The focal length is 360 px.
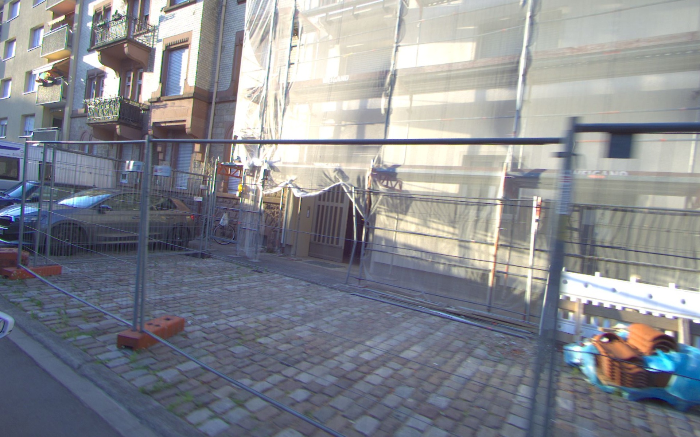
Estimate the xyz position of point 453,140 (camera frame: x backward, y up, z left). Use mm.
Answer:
(-1916, 449, -545)

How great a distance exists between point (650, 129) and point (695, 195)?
19.0 feet

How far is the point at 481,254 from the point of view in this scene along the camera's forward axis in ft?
25.9

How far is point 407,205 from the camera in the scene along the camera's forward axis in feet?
29.1

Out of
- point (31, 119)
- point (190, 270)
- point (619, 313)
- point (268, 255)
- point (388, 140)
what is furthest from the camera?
point (31, 119)

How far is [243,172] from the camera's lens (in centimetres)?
1063

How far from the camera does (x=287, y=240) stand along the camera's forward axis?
35.5 feet

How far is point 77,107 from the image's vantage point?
19.6 meters

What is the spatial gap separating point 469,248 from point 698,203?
3.76 metres

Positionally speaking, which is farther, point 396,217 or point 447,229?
point 396,217

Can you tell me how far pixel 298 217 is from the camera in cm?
1089

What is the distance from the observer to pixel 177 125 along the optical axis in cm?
1375

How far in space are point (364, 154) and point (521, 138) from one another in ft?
26.9

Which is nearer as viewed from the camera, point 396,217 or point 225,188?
point 396,217

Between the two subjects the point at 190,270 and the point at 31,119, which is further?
the point at 31,119

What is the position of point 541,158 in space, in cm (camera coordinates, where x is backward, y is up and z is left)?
(-734, 136, -387)

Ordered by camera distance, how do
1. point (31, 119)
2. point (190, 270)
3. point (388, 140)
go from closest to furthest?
1. point (388, 140)
2. point (190, 270)
3. point (31, 119)

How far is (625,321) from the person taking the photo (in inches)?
191

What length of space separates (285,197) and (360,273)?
374 centimetres

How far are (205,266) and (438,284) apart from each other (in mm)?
5332

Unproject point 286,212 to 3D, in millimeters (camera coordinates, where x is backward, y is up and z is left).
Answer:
(-10993, 477, 2008)

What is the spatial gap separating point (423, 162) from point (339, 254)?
3772mm

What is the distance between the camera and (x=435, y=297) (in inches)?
269
